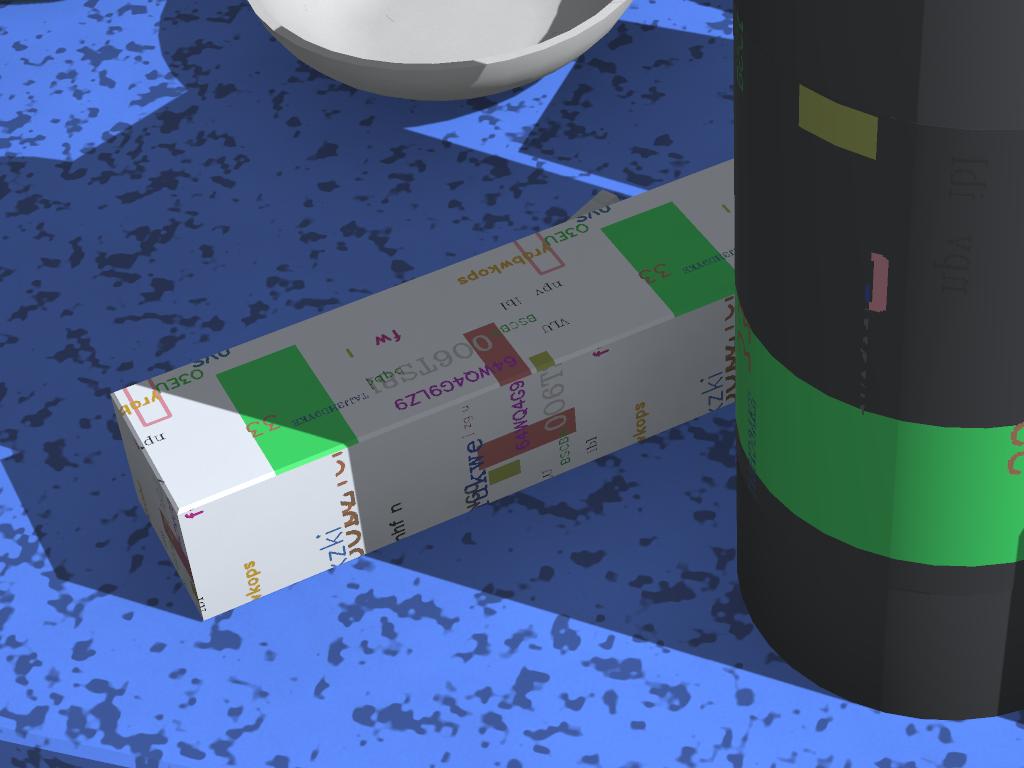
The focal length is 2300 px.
Query: Compare the box at (x=438, y=393) with point (x=558, y=130): which one is closer to the camera? Return JSON.
Result: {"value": "box at (x=438, y=393)"}
Query: What is the distance between the camera and point (x=275, y=32), in cm? Return JSON.
Result: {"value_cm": 63.3}
Query: What distance is point (x=880, y=762) from the camera at, in cm? Return JSON.
Result: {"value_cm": 47.6}
Query: If I drew a straight line from point (x=880, y=762) to the box at (x=438, y=393), how long would it be, in cm? Return JSON.
Result: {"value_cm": 12.6}
Query: How far apart, point to point, are point (x=275, y=32) and point (x=558, y=130), in cm? Return JSON.
Result: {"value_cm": 8.3}
